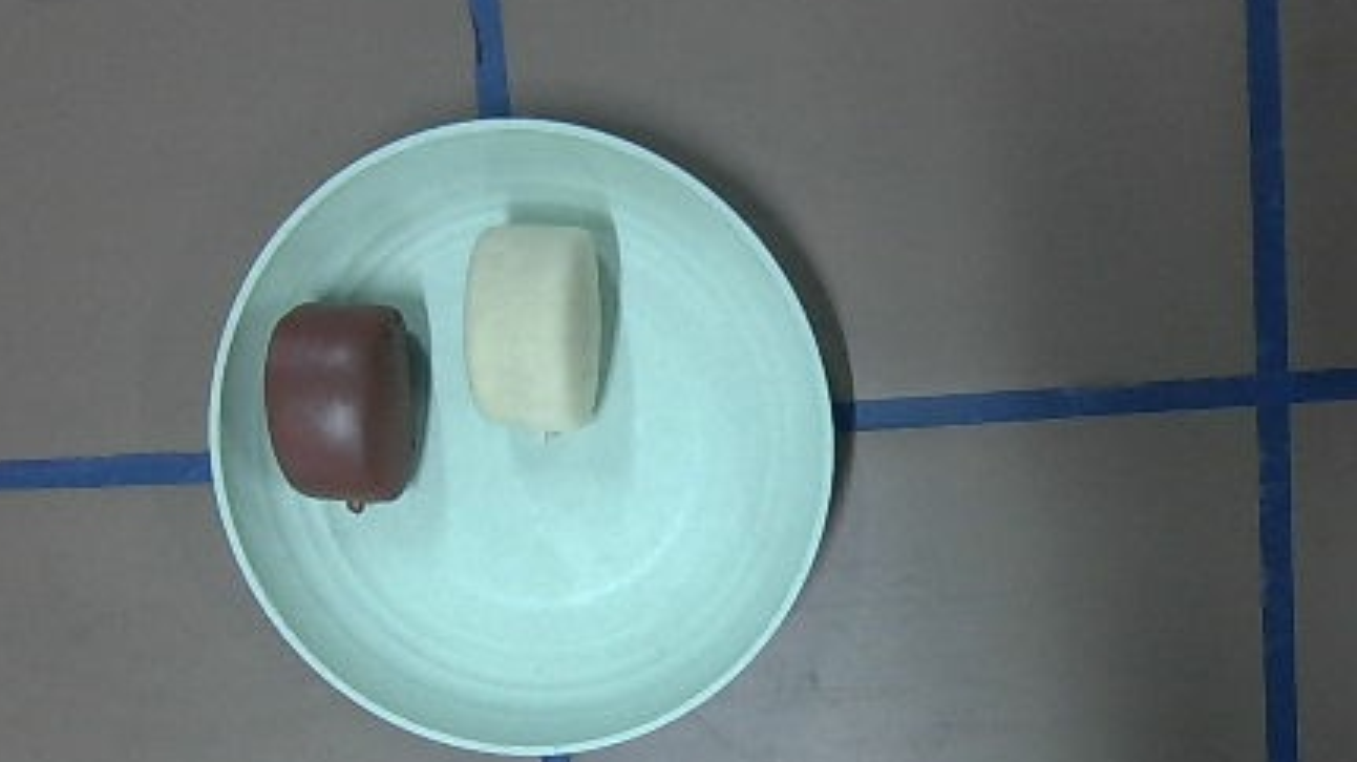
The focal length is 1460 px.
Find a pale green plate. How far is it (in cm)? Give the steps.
Location: (558, 593)
Edge pixels: (521, 121), (521, 750)
Size in pixels = 750 - 121 = 629 px
Physical size ~ 20.0 cm
Depth = focal length * physical size / size in pixels = 1460 * 20.0 / 629 = 46.4 cm
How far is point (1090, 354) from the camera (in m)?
0.467
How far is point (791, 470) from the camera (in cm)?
46.7
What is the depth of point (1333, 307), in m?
0.460
